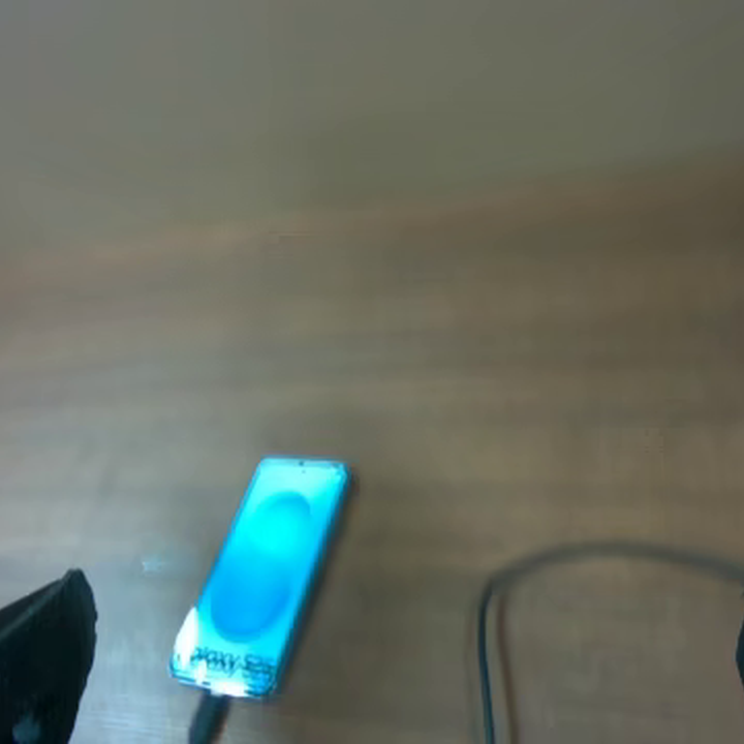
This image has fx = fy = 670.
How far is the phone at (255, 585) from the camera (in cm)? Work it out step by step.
True size ≈ 14.8 cm
Edge pixels: (215, 692), (305, 459)
Apparent size = sqrt((305 - 215)^2 + (692 - 459)^2) = 250 px
Distance from the camera = focal length * true size / apparent size = 670 * 14.8 / 250 = 39.7 cm
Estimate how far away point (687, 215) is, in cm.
53.3
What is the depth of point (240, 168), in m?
0.663
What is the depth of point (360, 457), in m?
0.449
